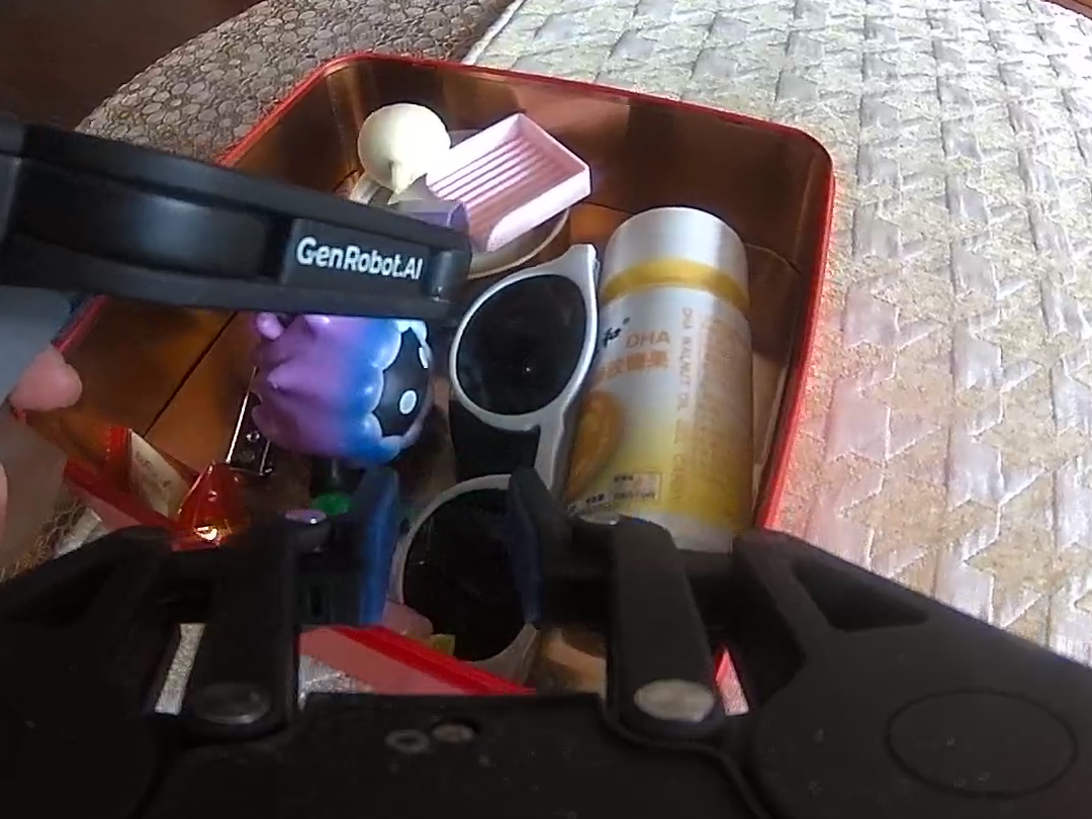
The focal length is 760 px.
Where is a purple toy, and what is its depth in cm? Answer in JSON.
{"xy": [345, 388], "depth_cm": 18.4}
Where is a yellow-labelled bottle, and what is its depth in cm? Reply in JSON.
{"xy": [664, 421], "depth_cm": 16.3}
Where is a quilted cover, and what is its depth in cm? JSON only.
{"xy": [1040, 430], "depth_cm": 19.6}
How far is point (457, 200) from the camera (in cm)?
24.6
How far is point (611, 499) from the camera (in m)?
0.156
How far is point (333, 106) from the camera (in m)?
0.274
